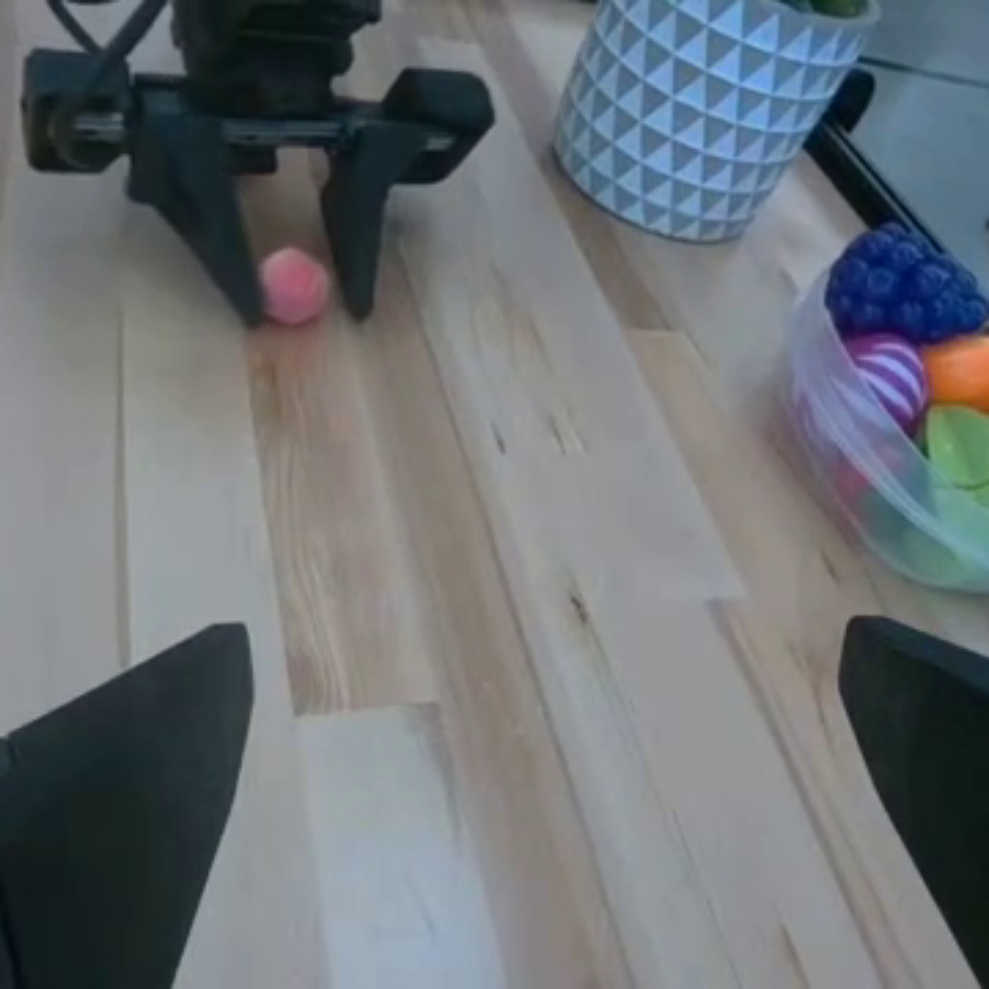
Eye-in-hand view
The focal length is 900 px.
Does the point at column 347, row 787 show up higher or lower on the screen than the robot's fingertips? Lower
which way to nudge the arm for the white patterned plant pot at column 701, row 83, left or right Right
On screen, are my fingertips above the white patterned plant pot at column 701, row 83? No
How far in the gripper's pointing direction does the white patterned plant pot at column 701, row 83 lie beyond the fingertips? Around 36.6cm
